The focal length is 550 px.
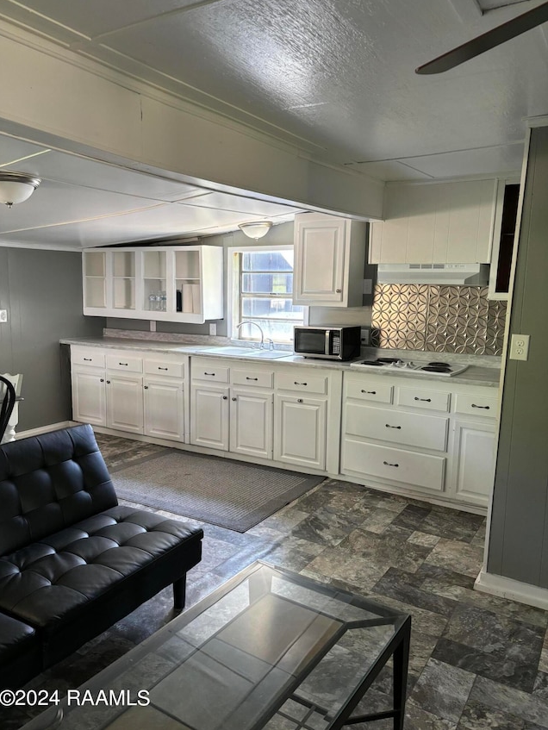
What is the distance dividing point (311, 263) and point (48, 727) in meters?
3.61

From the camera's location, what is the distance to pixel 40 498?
7.92 feet

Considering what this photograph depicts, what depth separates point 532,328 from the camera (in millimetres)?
2582

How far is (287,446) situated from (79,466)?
210 cm

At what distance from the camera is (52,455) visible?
2530mm

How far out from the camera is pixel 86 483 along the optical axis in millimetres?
2644

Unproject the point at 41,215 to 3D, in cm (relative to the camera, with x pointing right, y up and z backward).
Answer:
(-154, 100, -364)

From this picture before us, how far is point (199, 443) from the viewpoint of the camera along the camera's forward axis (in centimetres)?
492

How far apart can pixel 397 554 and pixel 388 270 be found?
210cm

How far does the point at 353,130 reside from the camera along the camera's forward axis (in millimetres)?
2595

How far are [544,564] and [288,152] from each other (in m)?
2.44

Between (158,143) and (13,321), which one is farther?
(13,321)

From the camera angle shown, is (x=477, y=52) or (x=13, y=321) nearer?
(x=477, y=52)

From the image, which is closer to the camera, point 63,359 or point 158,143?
point 158,143

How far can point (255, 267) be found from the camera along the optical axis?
5260 millimetres

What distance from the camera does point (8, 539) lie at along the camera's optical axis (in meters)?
2.24

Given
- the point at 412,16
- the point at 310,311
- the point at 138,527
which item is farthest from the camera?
the point at 310,311

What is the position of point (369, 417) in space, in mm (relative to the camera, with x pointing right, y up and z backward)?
(706, -390, -4064)

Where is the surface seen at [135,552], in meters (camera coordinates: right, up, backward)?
(-0.57, -0.77, -2.26)

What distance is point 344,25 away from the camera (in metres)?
1.56

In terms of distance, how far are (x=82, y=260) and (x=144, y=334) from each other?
1036 millimetres

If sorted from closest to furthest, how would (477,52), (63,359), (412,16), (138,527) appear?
(477,52) → (412,16) → (138,527) → (63,359)

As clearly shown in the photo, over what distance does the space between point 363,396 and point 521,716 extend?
7.69 ft
